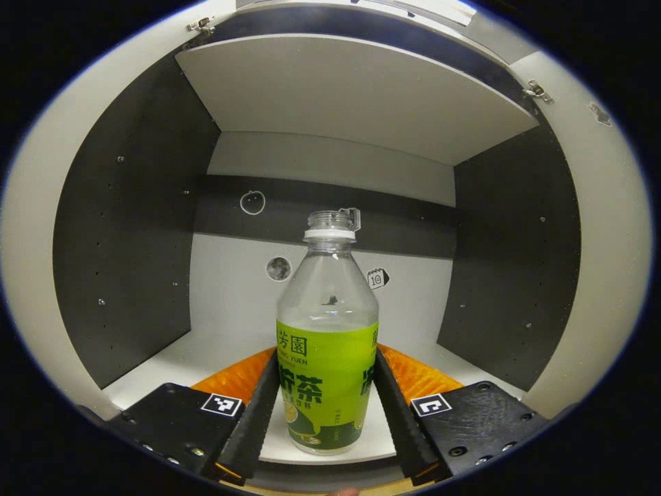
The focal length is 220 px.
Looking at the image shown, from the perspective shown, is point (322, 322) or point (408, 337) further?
point (408, 337)

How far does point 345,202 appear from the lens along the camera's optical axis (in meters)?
0.339

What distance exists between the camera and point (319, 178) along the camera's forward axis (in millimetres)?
338

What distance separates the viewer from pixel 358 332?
3.89 inches

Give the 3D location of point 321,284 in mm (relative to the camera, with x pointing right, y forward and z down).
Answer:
(-5, 109, 21)

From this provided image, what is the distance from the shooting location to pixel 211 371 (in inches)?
8.65

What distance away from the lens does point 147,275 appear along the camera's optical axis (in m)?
0.193

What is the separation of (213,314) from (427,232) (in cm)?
40.1

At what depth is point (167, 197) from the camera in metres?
0.222

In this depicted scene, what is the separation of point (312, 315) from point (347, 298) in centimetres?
2.0

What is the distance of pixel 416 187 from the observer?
0.359m

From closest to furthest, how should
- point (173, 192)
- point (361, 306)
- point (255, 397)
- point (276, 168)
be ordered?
1. point (255, 397)
2. point (361, 306)
3. point (173, 192)
4. point (276, 168)

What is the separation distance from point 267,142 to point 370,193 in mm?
204

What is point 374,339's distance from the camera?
0.358 feet

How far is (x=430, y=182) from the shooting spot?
1.194 feet

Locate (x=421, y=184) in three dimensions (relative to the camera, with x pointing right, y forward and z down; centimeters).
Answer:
(16.4, 36.0, -13.0)

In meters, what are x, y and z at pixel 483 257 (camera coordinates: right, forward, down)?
(0.247, 0.295, 0.016)

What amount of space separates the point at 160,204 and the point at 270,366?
0.247m

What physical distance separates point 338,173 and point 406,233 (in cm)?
15.9

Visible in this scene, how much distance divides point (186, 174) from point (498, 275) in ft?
1.601

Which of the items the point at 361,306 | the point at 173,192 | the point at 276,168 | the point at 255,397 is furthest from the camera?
the point at 276,168

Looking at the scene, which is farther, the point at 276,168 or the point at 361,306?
the point at 276,168

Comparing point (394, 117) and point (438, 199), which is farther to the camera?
point (438, 199)
